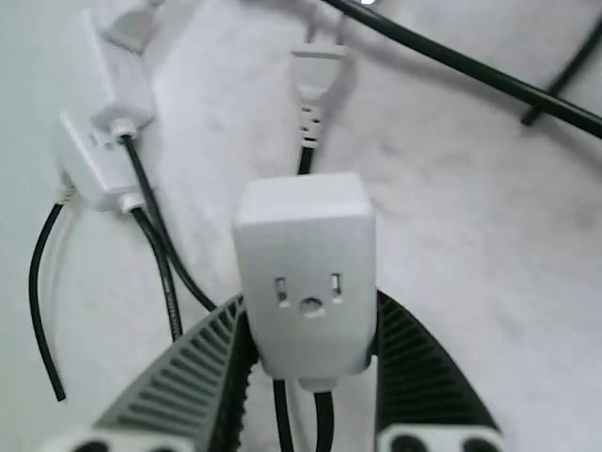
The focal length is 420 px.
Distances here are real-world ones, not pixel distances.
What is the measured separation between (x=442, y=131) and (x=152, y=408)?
5.01 inches

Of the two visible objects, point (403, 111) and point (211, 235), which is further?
point (211, 235)

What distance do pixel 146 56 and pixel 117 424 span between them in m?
0.187

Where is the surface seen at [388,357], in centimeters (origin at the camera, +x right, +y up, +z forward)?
(1.9, -2.9, 9.5)

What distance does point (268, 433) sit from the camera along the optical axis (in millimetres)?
196

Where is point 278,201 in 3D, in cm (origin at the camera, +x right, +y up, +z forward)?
(-0.5, 0.5, 9.8)

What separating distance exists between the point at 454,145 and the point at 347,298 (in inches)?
3.22

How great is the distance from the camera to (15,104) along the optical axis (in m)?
0.267

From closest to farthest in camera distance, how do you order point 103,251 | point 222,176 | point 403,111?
1. point 403,111
2. point 222,176
3. point 103,251

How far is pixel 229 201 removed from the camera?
198 mm

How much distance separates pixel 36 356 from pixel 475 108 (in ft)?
0.956

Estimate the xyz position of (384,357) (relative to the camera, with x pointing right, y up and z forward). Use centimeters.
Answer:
(1.8, -3.0, 9.5)

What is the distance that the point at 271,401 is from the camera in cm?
19.4

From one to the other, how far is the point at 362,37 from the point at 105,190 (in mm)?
127

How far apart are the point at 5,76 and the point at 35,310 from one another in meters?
0.150

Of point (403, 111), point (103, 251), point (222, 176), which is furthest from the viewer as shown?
point (103, 251)

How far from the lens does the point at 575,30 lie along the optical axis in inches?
5.29

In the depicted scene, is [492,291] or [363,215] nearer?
[363,215]

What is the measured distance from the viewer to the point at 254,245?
0.314 feet

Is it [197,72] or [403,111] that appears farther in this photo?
[197,72]

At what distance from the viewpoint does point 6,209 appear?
0.278 metres

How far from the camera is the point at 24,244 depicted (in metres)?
0.271

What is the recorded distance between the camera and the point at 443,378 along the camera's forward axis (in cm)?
8.8
